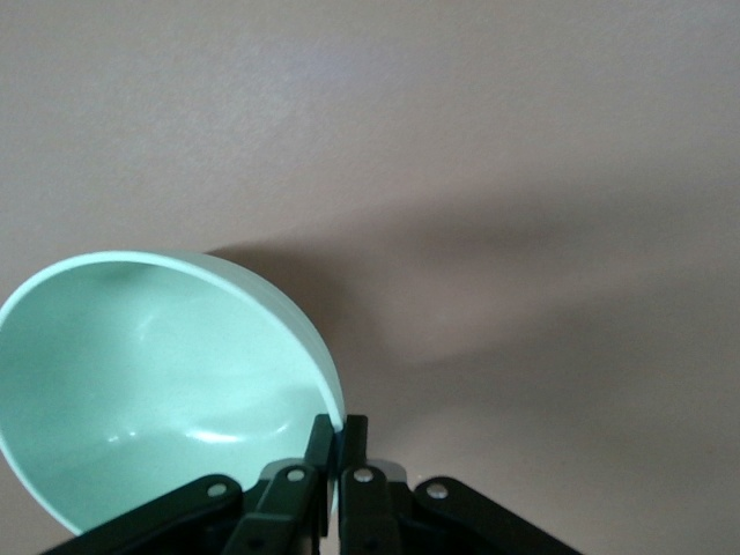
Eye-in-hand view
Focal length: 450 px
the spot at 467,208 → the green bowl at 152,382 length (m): 0.156
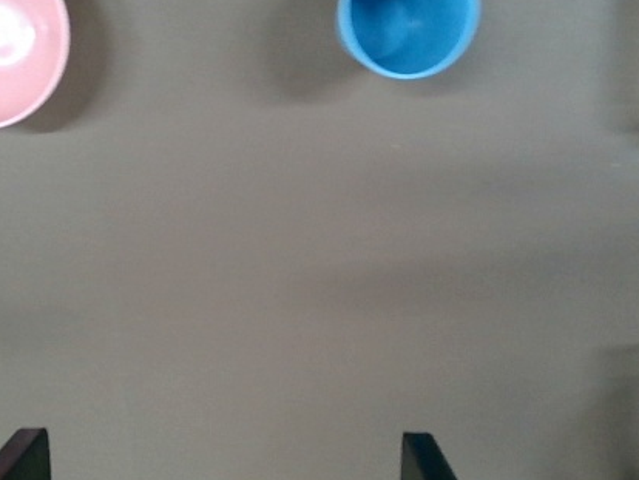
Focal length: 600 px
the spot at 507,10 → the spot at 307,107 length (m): 0.172
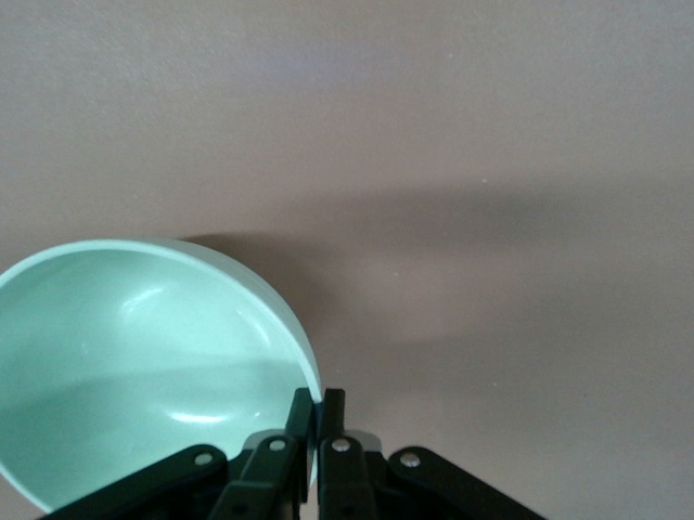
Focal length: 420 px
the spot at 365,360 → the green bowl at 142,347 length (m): 0.105
